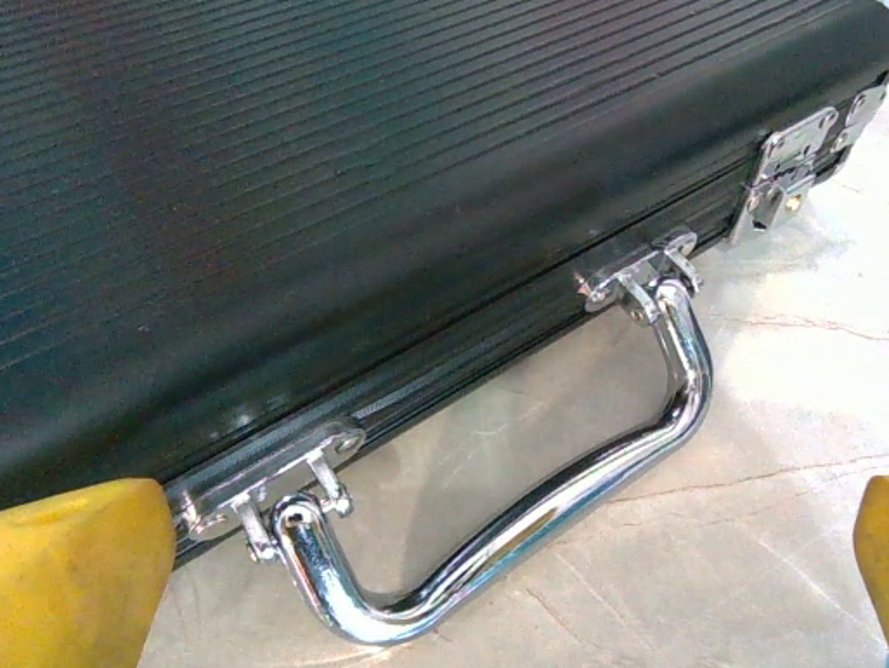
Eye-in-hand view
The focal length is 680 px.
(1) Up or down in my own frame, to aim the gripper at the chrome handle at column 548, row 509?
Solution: Shift down.
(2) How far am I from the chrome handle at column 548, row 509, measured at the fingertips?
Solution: Around 58 millimeters, I'd say.
